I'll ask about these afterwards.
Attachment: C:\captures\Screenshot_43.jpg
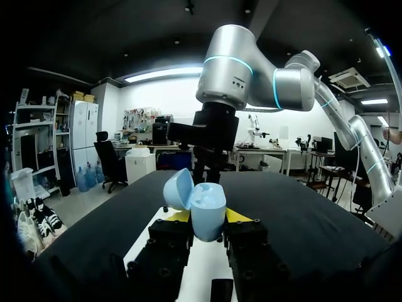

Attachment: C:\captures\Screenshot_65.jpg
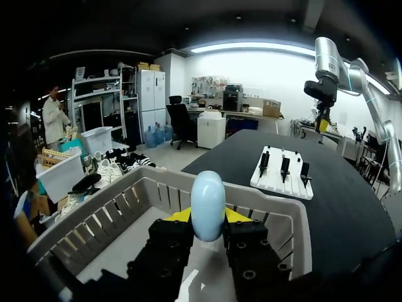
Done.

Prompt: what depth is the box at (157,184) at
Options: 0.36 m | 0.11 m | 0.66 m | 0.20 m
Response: 0.20 m

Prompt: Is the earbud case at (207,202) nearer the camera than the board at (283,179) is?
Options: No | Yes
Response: Yes

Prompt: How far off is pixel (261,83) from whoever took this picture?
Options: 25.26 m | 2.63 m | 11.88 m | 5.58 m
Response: 2.63 m

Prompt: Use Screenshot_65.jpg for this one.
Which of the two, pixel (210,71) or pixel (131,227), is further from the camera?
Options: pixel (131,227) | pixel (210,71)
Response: pixel (210,71)

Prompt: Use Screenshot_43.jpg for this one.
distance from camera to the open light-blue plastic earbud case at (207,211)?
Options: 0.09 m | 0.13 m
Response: 0.09 m

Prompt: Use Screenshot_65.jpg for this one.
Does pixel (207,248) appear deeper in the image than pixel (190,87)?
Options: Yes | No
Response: No

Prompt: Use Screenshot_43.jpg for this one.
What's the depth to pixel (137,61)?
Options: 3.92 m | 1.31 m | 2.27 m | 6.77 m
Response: 2.27 m

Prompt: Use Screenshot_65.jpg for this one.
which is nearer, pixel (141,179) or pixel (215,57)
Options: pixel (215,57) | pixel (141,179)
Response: pixel (141,179)

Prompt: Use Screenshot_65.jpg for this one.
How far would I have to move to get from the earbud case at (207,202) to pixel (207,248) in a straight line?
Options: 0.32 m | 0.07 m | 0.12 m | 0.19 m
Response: 0.12 m

